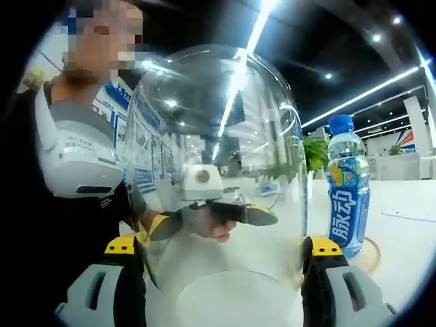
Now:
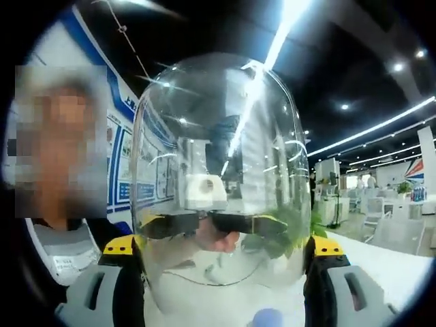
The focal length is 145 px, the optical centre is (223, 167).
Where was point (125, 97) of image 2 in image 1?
[115, 83]
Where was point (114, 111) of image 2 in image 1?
[107, 98]
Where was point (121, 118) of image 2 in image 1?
[114, 105]
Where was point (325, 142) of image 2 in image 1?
[313, 114]
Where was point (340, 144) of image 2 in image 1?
[327, 115]
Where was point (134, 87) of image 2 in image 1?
[123, 75]
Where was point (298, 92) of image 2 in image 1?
[282, 66]
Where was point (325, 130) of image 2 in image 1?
[312, 102]
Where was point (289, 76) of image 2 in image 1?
[273, 51]
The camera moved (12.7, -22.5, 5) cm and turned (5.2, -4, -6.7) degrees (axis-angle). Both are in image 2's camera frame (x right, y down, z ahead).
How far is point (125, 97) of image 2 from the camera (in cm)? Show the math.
Same point in image 1: (115, 83)
Lens distortion: too large to triangulate
Depth by eye ≈ 161.0 cm
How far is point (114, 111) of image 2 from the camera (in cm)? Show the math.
Same point in image 1: (107, 98)
Lens distortion: too large to triangulate
Depth by eye ≈ 143.5 cm
